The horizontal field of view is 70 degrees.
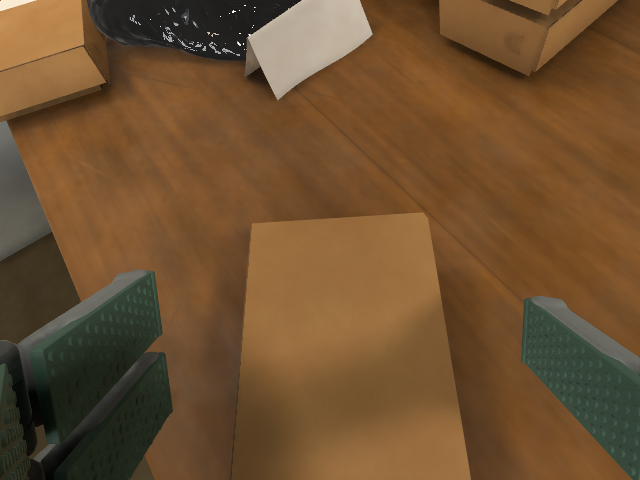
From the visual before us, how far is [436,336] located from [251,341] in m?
0.086

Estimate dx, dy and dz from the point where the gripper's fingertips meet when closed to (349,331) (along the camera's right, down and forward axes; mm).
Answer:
(6, 3, 43)

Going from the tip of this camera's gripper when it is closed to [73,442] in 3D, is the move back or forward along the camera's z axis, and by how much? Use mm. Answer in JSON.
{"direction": "back", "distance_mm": 41}

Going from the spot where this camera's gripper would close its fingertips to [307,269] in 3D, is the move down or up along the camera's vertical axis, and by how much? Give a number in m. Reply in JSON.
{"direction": "up", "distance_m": 0.025}

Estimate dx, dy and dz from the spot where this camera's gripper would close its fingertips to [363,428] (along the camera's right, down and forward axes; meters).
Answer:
(0.010, 0.039, 0.020)

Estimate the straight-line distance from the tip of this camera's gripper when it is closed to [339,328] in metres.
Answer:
0.044

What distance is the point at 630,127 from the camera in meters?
0.318

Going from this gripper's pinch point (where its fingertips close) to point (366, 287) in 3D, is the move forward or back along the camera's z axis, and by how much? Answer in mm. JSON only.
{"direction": "forward", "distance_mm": 54}

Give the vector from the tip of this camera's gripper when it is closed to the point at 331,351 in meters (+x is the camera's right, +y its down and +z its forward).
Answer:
(-0.003, 0.011, 0.039)

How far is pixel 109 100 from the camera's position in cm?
40.8

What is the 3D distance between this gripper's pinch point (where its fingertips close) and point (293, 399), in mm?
46

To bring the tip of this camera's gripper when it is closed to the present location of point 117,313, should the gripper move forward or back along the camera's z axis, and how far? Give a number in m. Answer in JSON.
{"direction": "back", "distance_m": 0.025}

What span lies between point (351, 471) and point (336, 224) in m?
0.119

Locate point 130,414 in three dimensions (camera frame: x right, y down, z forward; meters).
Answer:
(-0.063, 0.058, 0.152)

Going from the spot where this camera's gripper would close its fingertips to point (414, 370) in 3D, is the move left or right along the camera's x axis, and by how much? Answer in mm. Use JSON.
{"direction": "right", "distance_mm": 33}

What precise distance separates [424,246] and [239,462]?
13.2 cm

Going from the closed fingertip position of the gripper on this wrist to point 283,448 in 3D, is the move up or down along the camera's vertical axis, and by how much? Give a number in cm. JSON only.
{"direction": "down", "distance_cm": 4.7}

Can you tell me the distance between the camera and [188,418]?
0.252 m

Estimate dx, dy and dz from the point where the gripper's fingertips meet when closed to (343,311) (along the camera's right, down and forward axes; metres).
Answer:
(0.003, -0.006, 0.048)

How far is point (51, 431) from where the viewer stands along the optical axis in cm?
11.4
